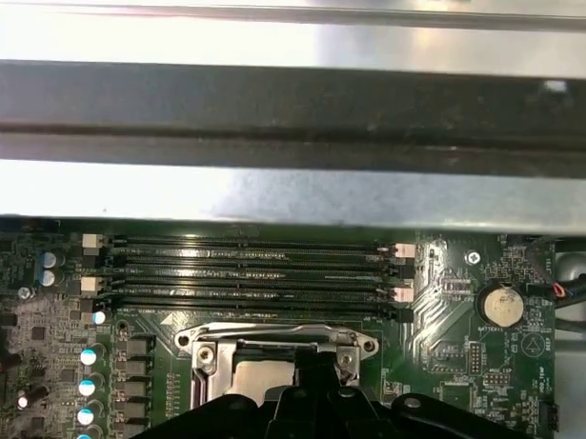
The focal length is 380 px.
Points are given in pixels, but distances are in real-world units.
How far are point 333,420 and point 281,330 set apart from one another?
8.4 cm

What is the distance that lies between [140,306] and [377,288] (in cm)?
12.0

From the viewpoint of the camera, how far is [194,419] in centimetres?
9.7

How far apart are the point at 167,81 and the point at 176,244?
0.156 metres

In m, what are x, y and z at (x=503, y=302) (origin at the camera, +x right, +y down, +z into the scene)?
(0.105, 0.041, 0.186)

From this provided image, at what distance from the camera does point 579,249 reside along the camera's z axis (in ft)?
0.689

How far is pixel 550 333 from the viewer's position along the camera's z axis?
0.192 metres

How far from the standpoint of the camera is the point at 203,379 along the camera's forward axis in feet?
0.605

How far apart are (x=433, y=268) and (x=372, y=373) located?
0.203ft

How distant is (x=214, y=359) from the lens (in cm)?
18.5

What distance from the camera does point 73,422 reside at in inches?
7.38

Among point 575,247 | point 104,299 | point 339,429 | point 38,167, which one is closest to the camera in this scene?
point 38,167

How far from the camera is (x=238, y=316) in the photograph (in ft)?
0.624

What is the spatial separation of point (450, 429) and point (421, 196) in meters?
0.079

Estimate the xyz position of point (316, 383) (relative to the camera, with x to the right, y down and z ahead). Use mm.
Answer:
(8, 56, 129)

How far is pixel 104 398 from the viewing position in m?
0.188

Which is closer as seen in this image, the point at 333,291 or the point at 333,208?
the point at 333,208

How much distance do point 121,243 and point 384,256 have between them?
0.131m

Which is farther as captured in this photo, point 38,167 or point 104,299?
point 104,299

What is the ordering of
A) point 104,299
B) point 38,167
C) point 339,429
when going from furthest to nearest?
point 104,299 > point 339,429 > point 38,167

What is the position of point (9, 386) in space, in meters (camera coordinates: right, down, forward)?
(-0.143, 0.084, 0.187)

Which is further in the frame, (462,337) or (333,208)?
(462,337)

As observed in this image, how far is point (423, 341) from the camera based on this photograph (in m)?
0.191
